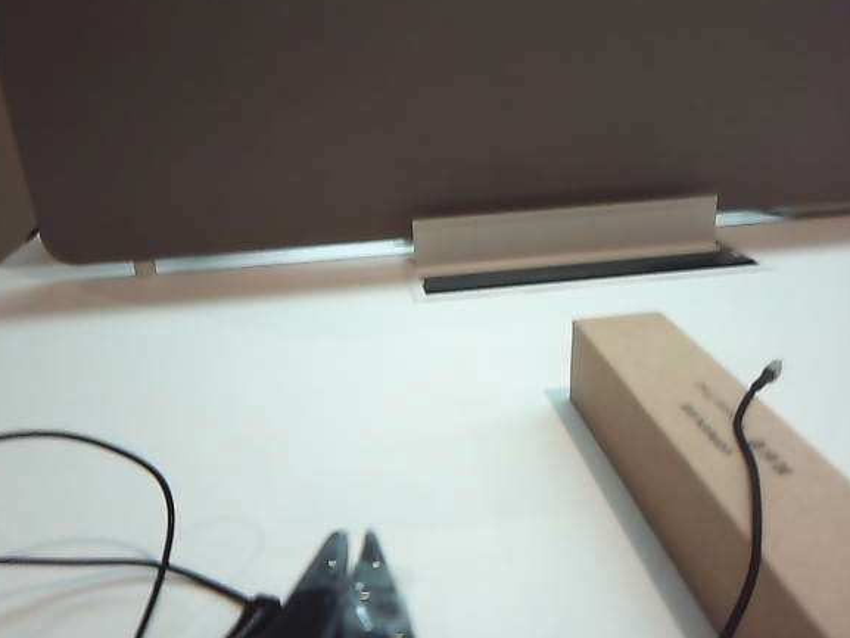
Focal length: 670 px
Report fingertip-to-cardboard box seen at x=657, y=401 range. Answer in centimetres. 31.6
